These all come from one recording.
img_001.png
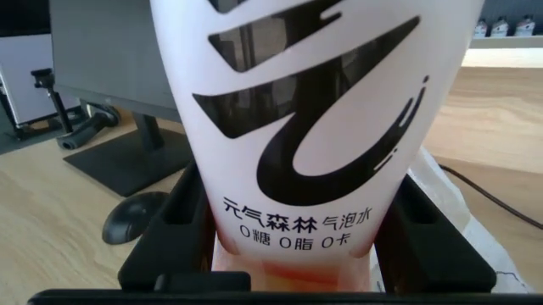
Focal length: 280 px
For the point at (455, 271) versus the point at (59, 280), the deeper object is the point at (59, 280).
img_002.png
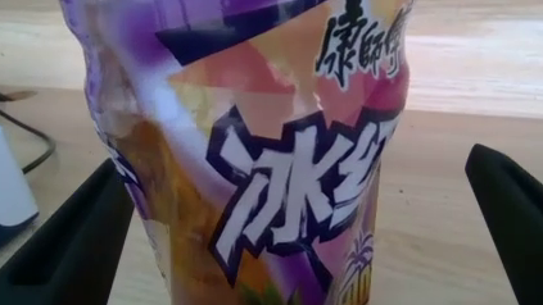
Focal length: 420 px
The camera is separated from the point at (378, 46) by 6 cm.
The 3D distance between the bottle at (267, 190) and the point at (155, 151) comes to 2 cm.
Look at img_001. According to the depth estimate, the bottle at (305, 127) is 5 cm from the camera.
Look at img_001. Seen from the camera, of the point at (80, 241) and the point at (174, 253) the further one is the point at (80, 241).
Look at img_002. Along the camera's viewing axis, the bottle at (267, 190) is 7 cm out.
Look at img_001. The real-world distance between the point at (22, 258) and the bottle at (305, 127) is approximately 41 cm.
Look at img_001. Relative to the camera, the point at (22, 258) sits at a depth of 31 cm.
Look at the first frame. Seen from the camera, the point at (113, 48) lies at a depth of 44 cm.
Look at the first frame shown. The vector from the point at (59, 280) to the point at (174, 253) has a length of 30 cm.
